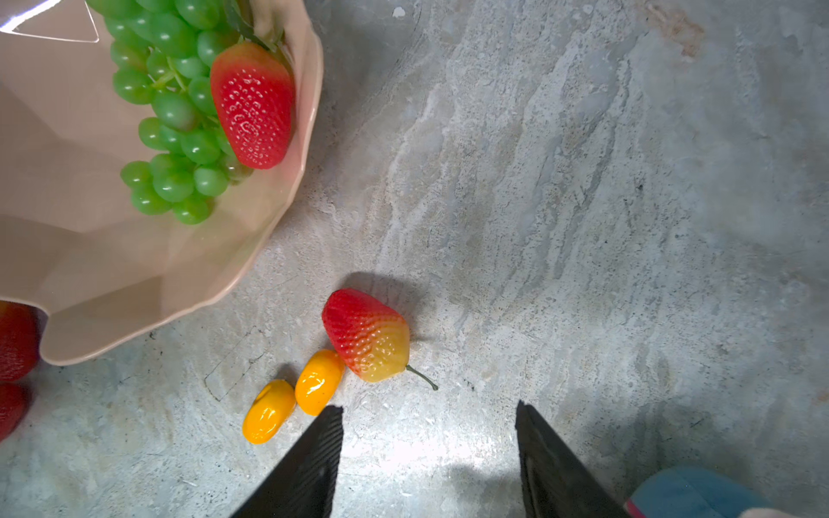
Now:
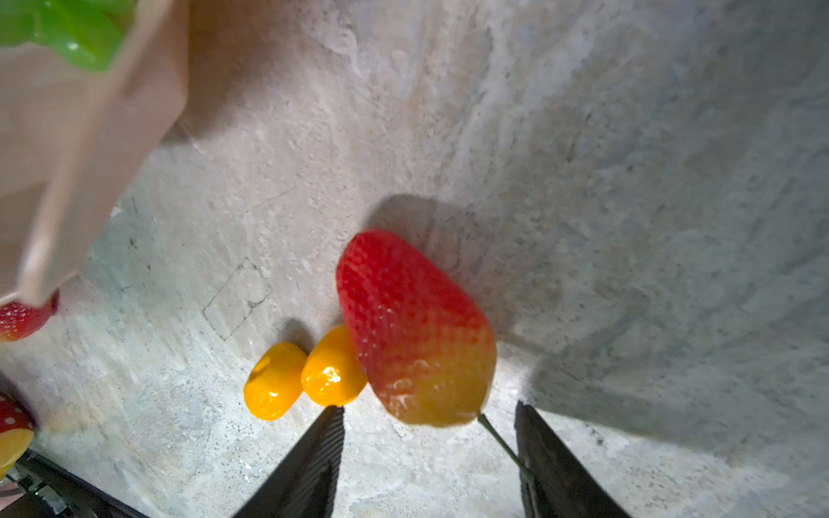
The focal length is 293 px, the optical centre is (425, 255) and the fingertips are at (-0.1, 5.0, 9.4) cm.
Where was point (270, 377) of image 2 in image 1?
[270, 396]
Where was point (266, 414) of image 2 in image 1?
[262, 432]
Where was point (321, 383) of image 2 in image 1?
[310, 388]
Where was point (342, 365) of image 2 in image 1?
[325, 368]
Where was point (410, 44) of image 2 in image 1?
[359, 209]
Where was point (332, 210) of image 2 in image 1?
[318, 285]
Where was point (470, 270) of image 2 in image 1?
[394, 303]
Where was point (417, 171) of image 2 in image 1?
[364, 259]
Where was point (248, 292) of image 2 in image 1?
[250, 351]
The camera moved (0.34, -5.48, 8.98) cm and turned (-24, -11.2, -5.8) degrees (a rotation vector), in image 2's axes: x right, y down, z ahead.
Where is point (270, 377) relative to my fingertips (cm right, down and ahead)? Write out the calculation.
In image 1: (270, 396)
Lens distortion: small
Corrected for the turn = (270, 396) rotated by (24, 11.2, 5.8) degrees = (342, 248)
Shift in y = 248 - 377 = -129 px
Pixels from centre = 248 - 255 = -7 px
Depth = (focal length × move down - pixels from centre × move ahead) / shift = (293 × (-5.48) - (-7) × 8.98) / (-129) = (-1605.64 - (-62.86)) / (-129) = -1542.78 / (-129) = 12.0 cm
Right of the camera ≈ -6.4 cm
Down from the camera ≈ 4.7 cm
From the fingertips = (right, down, depth) - fingertips = (-6.4, 4.7, 12.0) - (-0.1, 5.0, 9.4) = (-6.3, -0.3, 2.6) cm
Between the fingers? no
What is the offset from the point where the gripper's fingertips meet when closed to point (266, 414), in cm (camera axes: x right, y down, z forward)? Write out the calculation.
In image 1: (262, 432)
Lens distortion: small
Corrected for the turn = (262, 432) rotated by (24, 11.2, 5.8) degrees = (338, 274)
Shift in y = 274 - 414 = -140 px
Pixels from centre = 274 - 255 = 19 px
Depth = (focal length × move down - pixels from centre × move ahead) / shift = (293 × (-5.48) - 19 × 8.98) / (-140) = (-1605.64 - 170.62) / (-140) = -1776.26 / (-140) = 12.7 cm
Right of the camera ≈ -7.0 cm
Down from the camera ≈ 6.5 cm
From the fingertips = (right, down, depth) - fingertips = (-7.0, 6.5, 12.7) - (-0.1, 5.0, 9.4) = (-6.9, 1.5, 3.3) cm
Between the fingers? no
